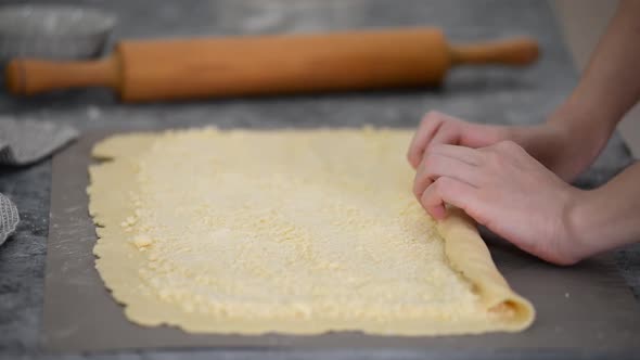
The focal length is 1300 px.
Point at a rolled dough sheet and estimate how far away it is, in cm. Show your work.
Location: (286, 235)
Endpoints: (91, 203), (530, 307)
Apparent span = sqrt((530 - 91)^2 + (307 - 203)^2) = 451 px
True span: about 27.7 cm
Depth = focal length * true span / apparent span = 1300 * 27.7 / 451 = 79.8 cm
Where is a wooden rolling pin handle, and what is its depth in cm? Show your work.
Location: (60, 75)
Endpoints: (7, 77), (118, 72)
Apparent span = sqrt((118 - 7)^2 + (77 - 72)^2) = 111 px
True span: about 9.1 cm
Depth = focal length * true span / apparent span = 1300 * 9.1 / 111 = 106.6 cm
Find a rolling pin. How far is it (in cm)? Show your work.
Location: (266, 66)
Endpoints: (10, 75), (535, 49)
Apparent span = sqrt((535 - 10)^2 + (75 - 49)^2) = 526 px
True span: about 44.3 cm
Depth = focal length * true span / apparent span = 1300 * 44.3 / 526 = 109.5 cm
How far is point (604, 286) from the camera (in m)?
0.772
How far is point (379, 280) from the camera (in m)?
0.753
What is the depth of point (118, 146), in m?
0.955
